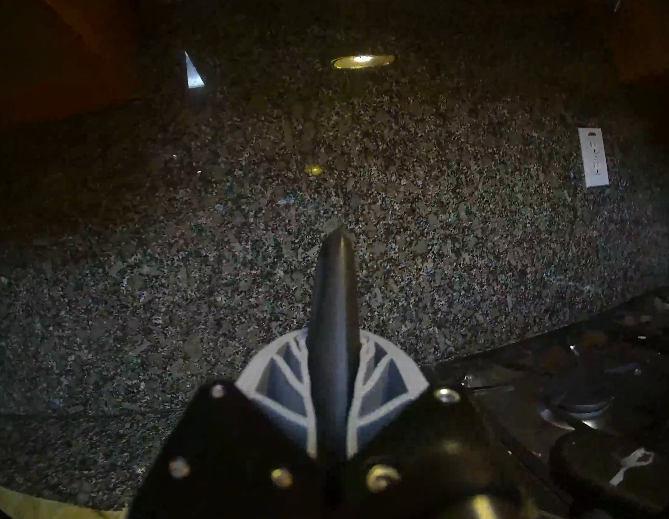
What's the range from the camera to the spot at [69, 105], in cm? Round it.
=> 33 cm
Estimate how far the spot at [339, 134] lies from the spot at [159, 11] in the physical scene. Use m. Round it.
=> 0.33 m
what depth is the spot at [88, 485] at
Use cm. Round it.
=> 26 cm
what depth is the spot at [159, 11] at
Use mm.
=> 363 mm
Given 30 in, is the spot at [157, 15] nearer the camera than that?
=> yep
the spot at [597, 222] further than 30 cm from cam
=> yep
